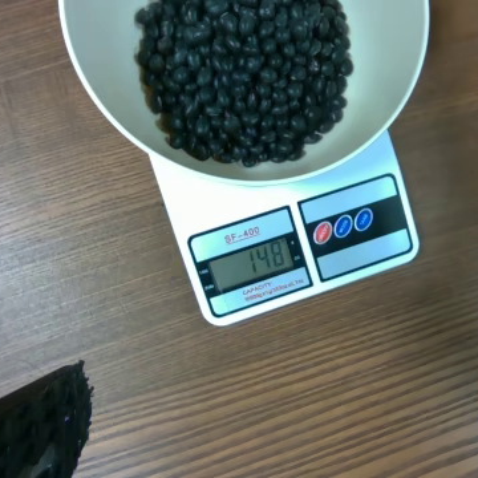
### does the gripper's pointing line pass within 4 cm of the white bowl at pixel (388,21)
Nope.

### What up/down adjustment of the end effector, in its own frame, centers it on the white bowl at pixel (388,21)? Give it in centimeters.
Up 7.6 cm.

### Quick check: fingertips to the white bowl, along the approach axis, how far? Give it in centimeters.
19.2 cm.

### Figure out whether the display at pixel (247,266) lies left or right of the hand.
Left.

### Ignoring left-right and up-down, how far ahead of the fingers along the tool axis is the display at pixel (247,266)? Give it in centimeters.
17.1 cm.

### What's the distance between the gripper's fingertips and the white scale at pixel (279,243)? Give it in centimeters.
18.7 cm.

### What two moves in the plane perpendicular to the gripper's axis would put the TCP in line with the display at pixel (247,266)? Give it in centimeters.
Left 3.4 cm, down 6.5 cm.

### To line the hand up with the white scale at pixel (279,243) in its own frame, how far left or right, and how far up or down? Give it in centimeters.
Left 1.3 cm, down 5.3 cm.

